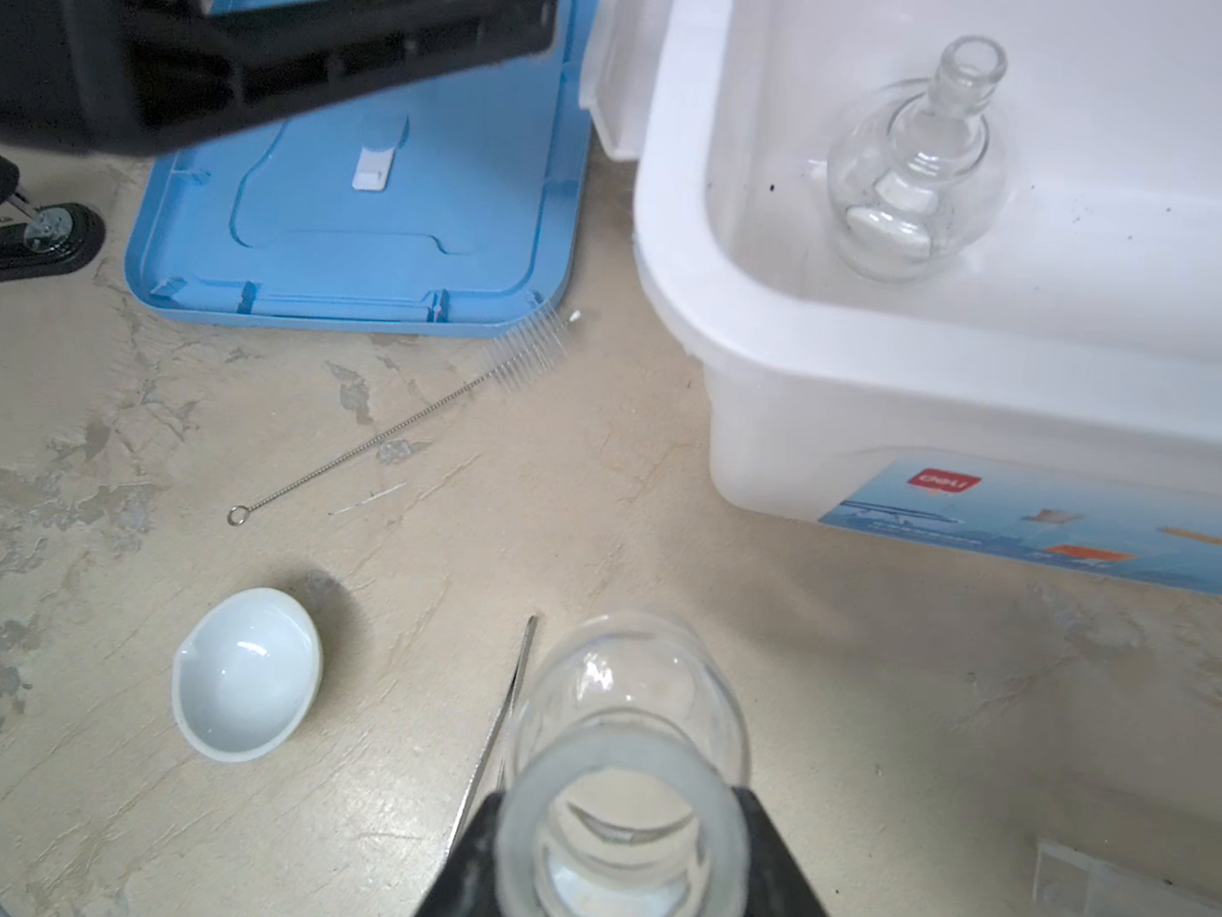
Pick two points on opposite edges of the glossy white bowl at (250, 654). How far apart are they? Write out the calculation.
Real span ≈ 6.2 cm
Edge pixels: (193, 629), (300, 721)
Span in pixels = √((300 - 193)² + (721 - 629)²) = 141 px
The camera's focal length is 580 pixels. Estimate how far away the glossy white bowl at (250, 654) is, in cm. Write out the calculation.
Distance from the camera = focal length × real span / span in pixels = 580 × 6.2 / 141 = 25.5 cm
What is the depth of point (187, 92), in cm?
7.5
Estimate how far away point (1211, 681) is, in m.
0.233
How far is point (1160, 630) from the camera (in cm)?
23.8
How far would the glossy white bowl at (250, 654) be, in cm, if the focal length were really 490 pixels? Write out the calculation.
Distance from the camera = focal length × real span / span in pixels = 490 × 6.2 / 141 = 21.5 cm
